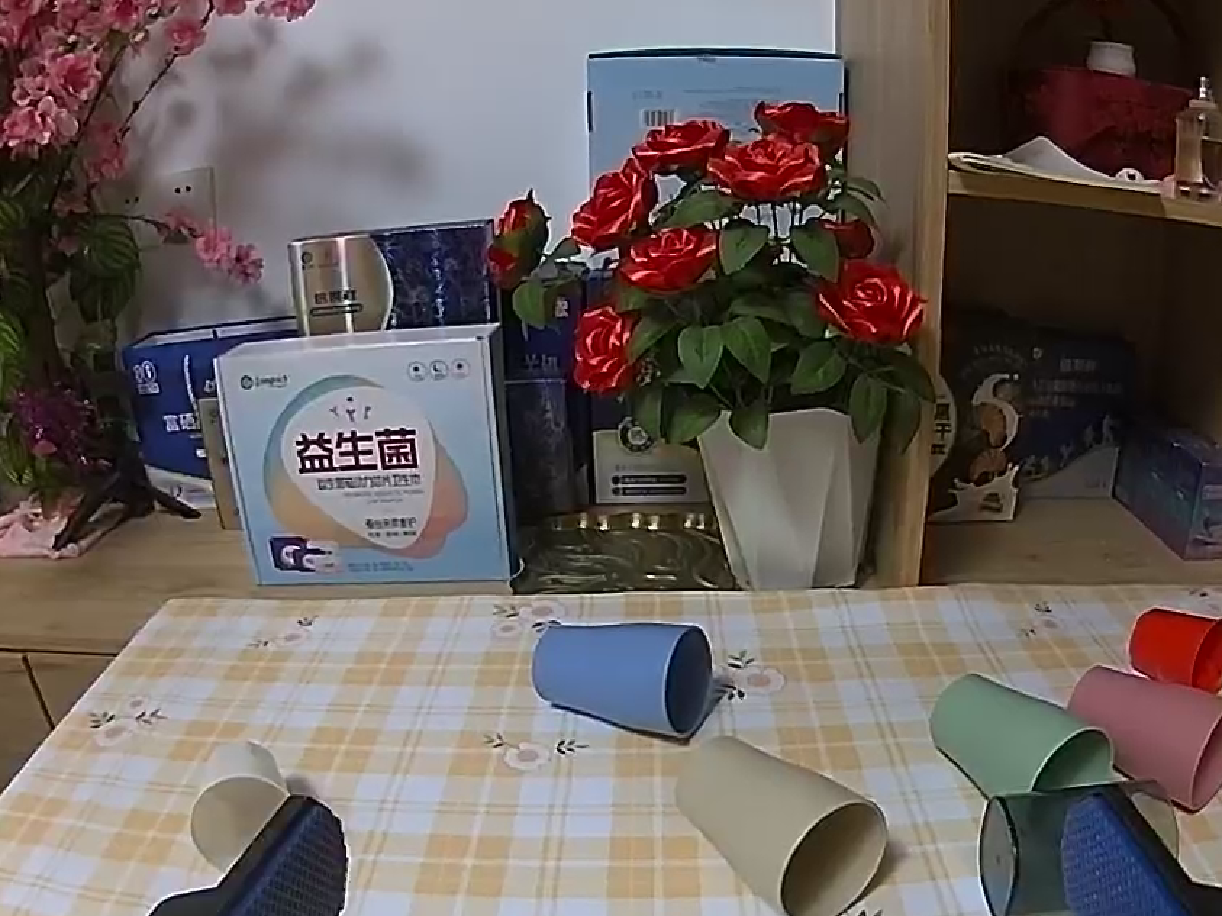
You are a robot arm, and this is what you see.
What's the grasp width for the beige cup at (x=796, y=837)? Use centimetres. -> 6.3 cm
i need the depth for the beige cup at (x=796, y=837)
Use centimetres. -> 39.2 cm
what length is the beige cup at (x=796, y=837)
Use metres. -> 0.118 m
